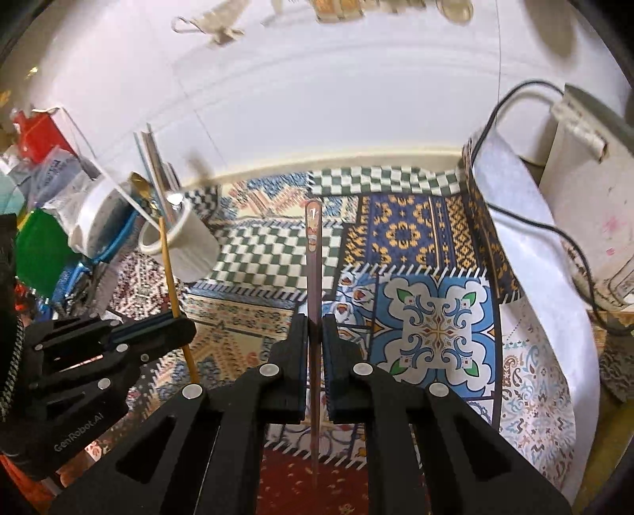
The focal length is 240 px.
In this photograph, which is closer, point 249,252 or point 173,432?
point 173,432

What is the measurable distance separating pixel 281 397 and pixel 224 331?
0.227 metres

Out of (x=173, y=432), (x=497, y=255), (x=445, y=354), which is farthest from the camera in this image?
(x=497, y=255)

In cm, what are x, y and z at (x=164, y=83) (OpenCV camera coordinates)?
(-22.5, -27.6, 25.2)

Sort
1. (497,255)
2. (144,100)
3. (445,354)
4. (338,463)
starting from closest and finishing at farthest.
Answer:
(338,463), (445,354), (497,255), (144,100)

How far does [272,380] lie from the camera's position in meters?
0.073

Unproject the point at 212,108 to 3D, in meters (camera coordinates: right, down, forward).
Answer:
(-0.147, -0.233, 0.297)

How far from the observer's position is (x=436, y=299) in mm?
228

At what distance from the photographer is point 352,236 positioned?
30.1 cm

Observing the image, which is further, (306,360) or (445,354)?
(445,354)

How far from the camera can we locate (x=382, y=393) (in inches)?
2.60

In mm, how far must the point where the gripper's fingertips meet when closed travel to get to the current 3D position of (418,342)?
136

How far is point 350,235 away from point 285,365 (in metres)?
0.240

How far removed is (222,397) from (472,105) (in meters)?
0.384

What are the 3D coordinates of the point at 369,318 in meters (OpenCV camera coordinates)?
(0.060, 0.057, 0.237)

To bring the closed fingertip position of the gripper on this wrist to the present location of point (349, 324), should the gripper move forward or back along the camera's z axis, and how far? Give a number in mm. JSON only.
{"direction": "forward", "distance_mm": 112}

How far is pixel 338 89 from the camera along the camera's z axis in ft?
0.844

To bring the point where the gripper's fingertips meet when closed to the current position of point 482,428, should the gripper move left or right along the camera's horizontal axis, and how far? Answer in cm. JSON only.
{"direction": "right", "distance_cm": 4.8}

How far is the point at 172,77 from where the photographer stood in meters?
0.244

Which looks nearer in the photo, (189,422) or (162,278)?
(189,422)

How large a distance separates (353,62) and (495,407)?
1.323ft

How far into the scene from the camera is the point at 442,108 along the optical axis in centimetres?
24.2

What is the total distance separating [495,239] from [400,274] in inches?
4.94

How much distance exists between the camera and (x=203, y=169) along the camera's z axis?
1.337 feet

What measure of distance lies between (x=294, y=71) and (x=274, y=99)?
0.174ft

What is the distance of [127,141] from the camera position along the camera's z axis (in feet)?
1.147

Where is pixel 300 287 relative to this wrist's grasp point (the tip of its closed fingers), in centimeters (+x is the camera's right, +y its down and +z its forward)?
(-1.2, -0.7, 15.1)
